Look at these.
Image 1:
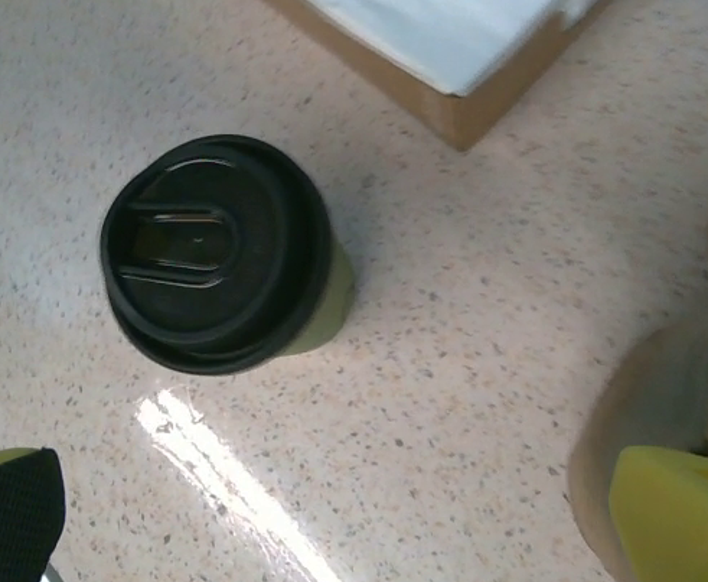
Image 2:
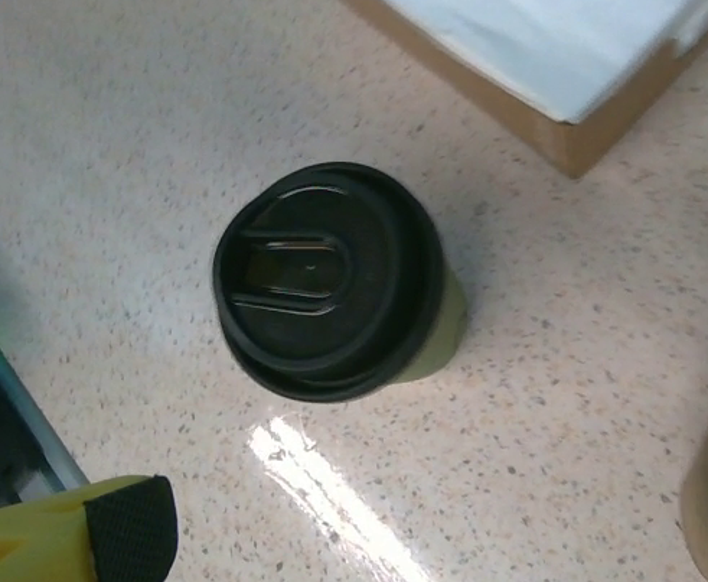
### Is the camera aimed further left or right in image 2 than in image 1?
Left

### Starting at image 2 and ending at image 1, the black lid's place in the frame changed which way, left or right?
Left

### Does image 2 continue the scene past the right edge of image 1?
No

